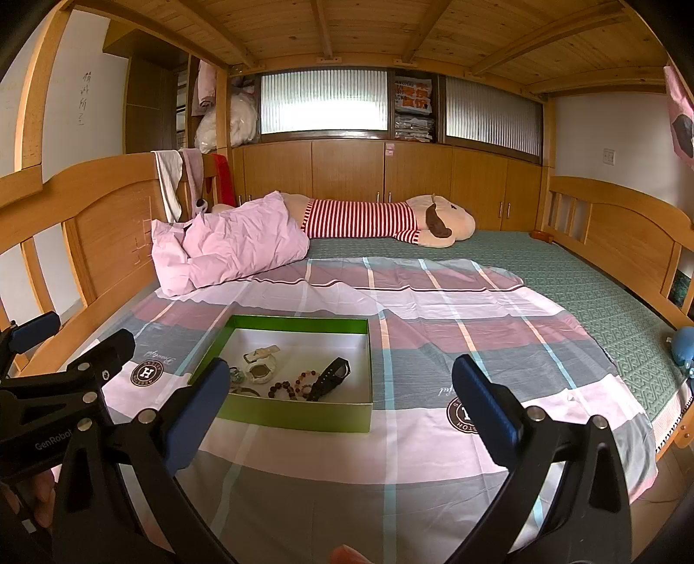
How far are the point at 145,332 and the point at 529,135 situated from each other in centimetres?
211.2

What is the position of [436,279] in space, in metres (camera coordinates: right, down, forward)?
(0.295, -0.009, 0.815)

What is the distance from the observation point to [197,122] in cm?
123.3

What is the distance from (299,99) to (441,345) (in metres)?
1.40

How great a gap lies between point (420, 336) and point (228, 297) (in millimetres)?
524

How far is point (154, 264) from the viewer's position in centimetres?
75.3

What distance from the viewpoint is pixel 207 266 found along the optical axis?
73.8cm

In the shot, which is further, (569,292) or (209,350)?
(569,292)

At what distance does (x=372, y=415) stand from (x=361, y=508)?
15.8 centimetres

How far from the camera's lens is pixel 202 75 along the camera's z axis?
0.99 m

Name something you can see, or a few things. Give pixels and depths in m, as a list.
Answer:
- wooden cabinets [347, 168]: 1.324 m
- box [299, 417]: 0.335 m

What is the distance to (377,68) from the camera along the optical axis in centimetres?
111.7

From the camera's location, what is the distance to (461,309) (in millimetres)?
648

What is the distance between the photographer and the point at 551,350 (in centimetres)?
46.1

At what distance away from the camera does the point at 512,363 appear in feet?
1.48

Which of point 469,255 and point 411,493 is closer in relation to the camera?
point 411,493

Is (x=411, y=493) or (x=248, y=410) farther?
(x=248, y=410)

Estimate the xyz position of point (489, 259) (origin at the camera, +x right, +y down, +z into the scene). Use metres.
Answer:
(0.606, -0.093, 0.990)
